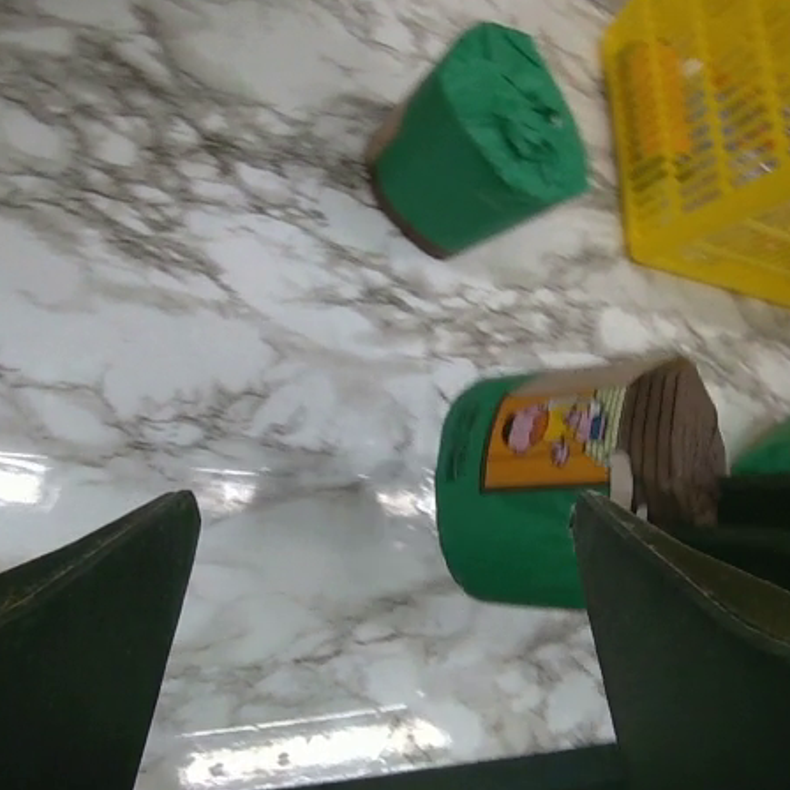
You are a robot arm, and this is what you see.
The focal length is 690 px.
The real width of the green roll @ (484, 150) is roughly 14 centimetres.
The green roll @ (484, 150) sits 41 centimetres from the camera.
